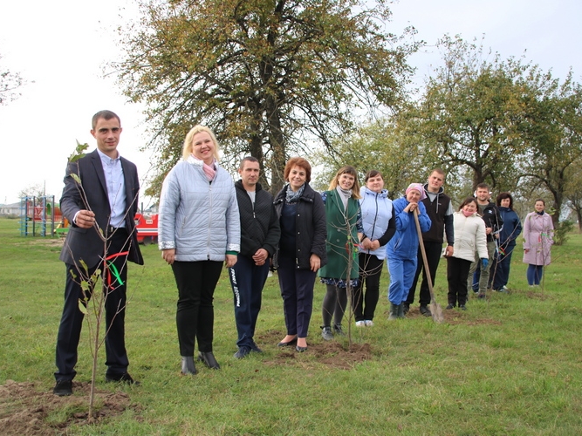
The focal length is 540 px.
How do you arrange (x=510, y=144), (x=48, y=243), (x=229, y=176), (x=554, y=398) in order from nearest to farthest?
(x=554, y=398) → (x=229, y=176) → (x=510, y=144) → (x=48, y=243)

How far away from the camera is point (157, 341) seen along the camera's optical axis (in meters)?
5.88

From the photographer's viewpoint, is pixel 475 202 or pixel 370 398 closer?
pixel 370 398

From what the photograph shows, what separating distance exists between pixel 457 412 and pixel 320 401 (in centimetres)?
91

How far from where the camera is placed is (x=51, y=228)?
106 feet

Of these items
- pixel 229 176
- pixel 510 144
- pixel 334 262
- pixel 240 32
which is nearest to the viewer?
pixel 229 176

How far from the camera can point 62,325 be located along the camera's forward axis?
3.90m

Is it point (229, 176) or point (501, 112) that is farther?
point (501, 112)

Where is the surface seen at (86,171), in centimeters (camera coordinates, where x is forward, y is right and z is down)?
(394, -149, -34)

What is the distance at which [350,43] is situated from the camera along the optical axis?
1352 cm

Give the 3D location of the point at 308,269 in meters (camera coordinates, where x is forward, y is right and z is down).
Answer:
(5.39, 0.17, 0.52)

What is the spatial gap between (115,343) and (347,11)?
12170 millimetres

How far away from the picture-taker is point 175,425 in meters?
3.27

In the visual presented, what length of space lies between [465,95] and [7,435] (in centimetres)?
2022

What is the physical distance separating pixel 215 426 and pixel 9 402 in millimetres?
1480

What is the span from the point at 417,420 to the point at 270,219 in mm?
2494

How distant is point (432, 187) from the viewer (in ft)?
24.8

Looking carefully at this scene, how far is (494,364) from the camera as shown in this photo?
4.68m

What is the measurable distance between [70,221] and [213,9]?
10.3 metres

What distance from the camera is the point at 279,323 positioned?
22.7 ft

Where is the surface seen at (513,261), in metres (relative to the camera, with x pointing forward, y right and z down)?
(18.69, 7.69, 1.49)

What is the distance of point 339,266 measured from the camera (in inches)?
229

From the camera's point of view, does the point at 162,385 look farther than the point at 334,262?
No
